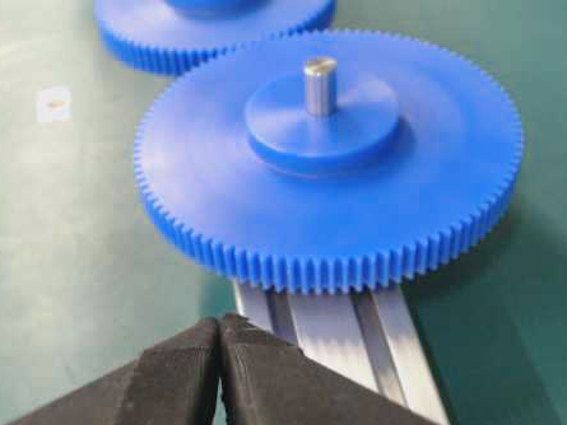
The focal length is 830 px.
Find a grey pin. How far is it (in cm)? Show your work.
Location: (320, 85)
Endpoints: (320, 57), (320, 117)
Span in the image = 117 - 57 = 60 px
True span ≈ 2.2 cm
Distance from the camera = focal length × true span / span in the image = 830 × 2.2 / 60 = 30.4 cm
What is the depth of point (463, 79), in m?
0.338
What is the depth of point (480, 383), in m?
0.301
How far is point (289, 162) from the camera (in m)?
0.305
